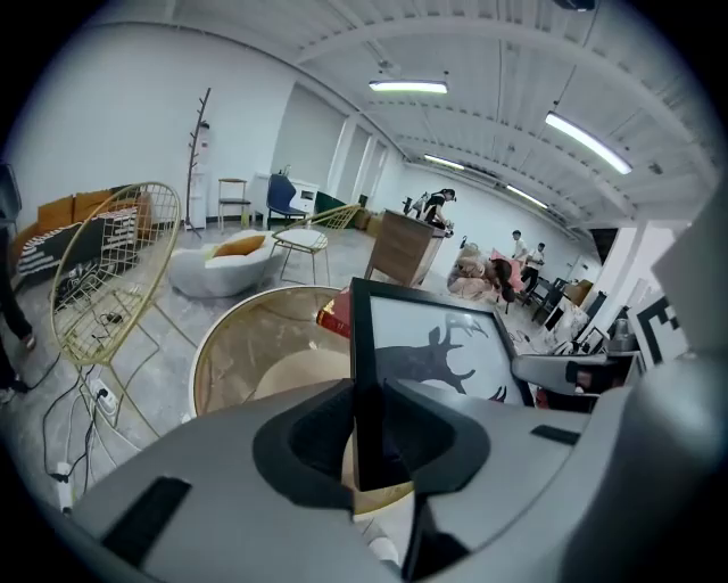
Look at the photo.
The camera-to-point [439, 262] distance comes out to 10.1 feet.
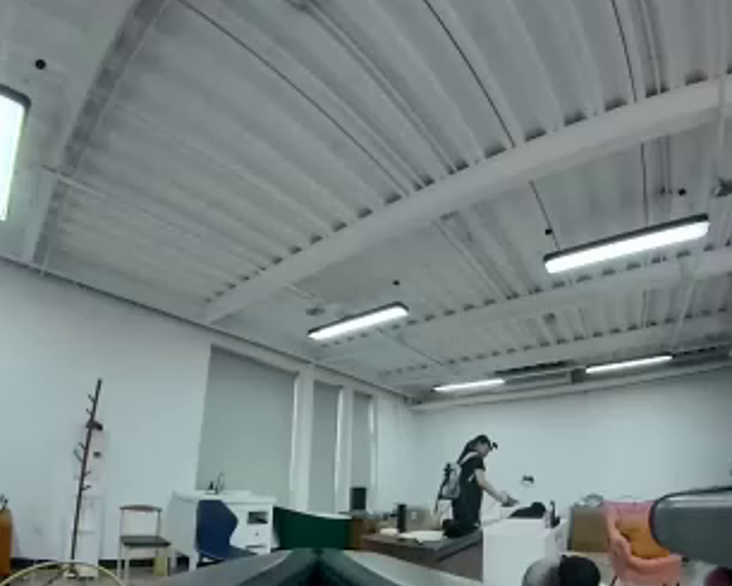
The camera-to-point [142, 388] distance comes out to 10.4 feet.
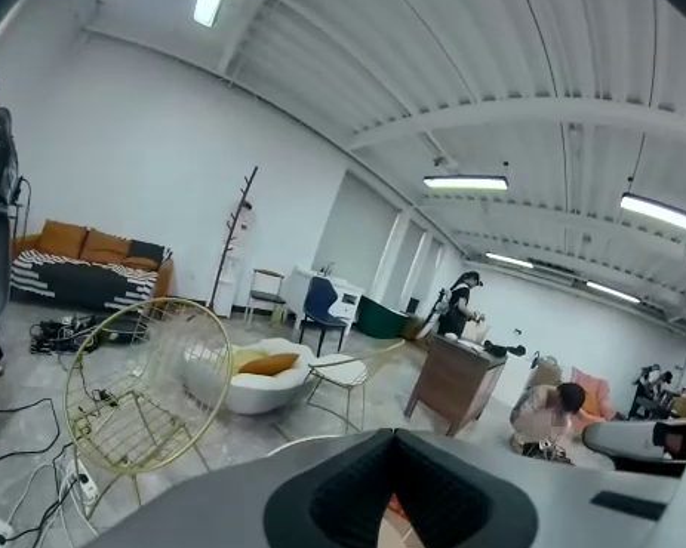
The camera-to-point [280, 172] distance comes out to 9.9 feet.
